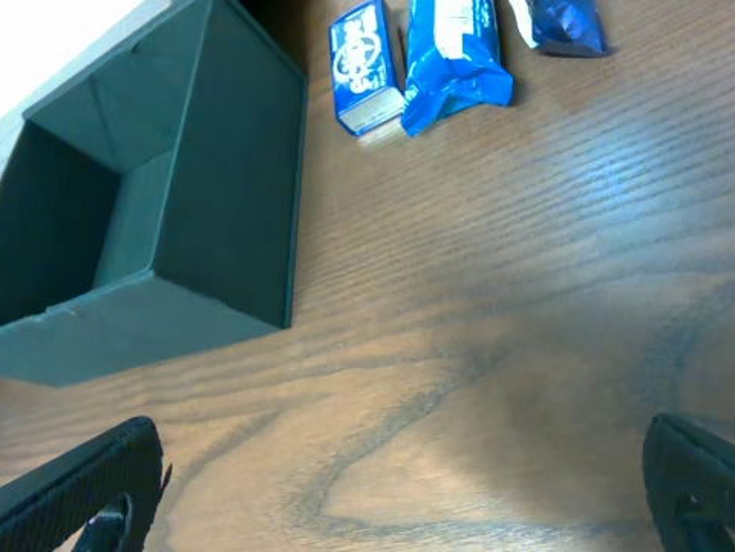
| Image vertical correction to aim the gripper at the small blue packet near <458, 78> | up |
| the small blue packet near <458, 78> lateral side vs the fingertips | right |
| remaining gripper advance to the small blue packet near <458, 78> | 17.1 cm |
